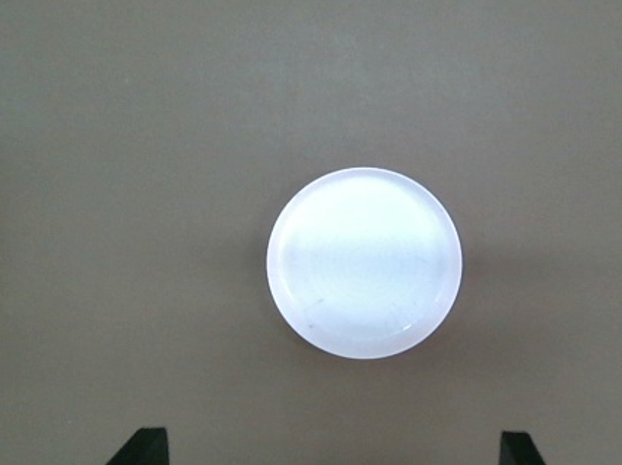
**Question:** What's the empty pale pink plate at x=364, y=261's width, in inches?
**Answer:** Around 7.3 in across.

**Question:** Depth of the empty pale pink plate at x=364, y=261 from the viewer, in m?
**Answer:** Roughly 0.555 m.

